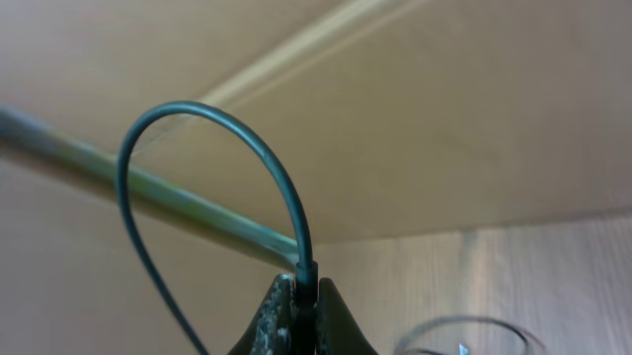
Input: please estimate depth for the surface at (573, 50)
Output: Around 237 mm.
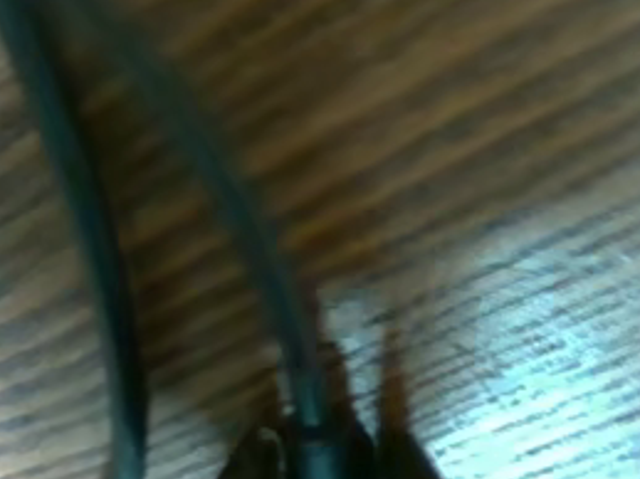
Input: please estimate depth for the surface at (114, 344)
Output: Around 90 mm.
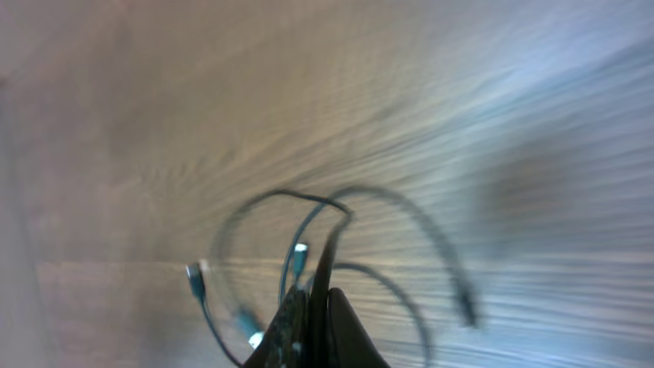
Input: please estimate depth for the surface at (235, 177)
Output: Around 358 mm.
